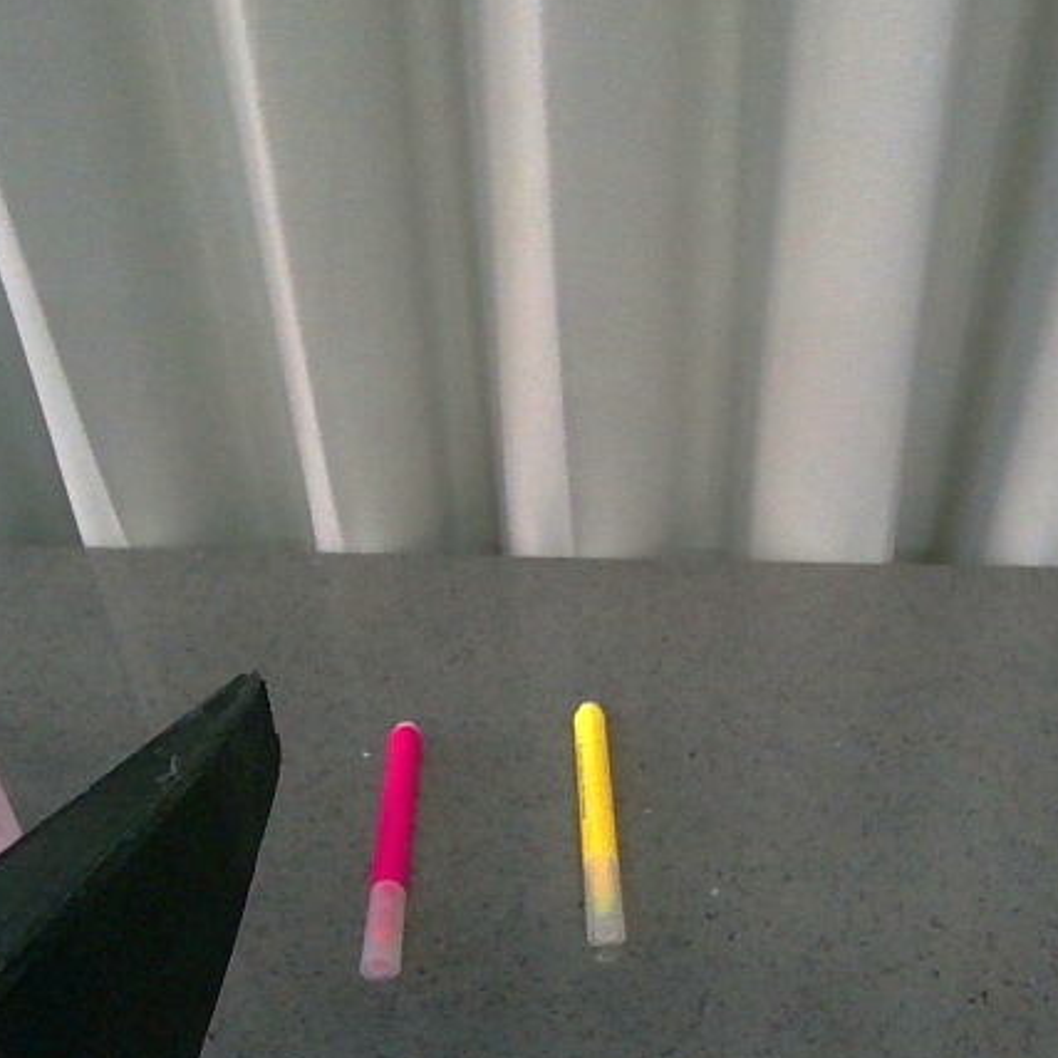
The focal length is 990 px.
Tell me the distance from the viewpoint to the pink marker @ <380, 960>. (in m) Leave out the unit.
0.392
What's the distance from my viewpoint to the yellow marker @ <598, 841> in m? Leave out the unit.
0.436
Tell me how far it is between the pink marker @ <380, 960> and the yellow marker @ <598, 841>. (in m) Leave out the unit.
0.103
